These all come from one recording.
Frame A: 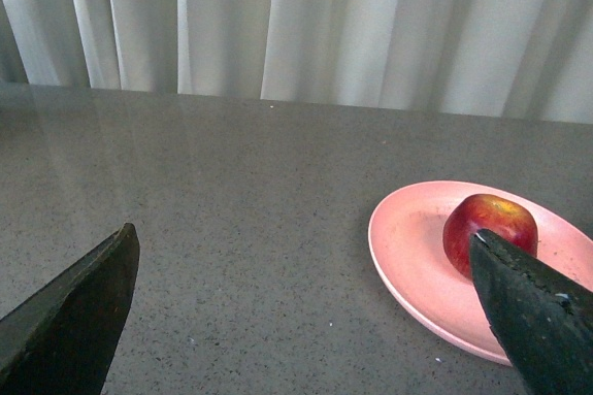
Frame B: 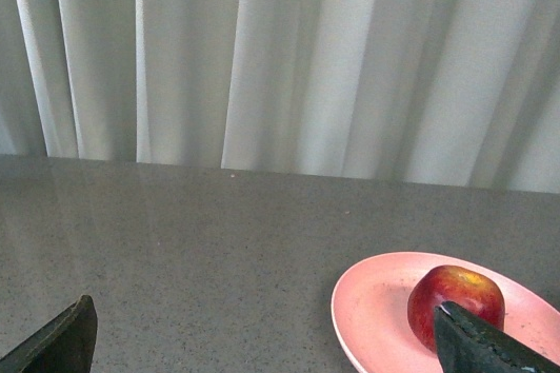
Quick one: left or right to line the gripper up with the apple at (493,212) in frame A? right
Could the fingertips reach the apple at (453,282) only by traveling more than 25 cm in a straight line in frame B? Yes.
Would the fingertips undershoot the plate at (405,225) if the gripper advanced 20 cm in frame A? Yes.
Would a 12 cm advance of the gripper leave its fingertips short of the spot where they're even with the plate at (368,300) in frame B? Yes.
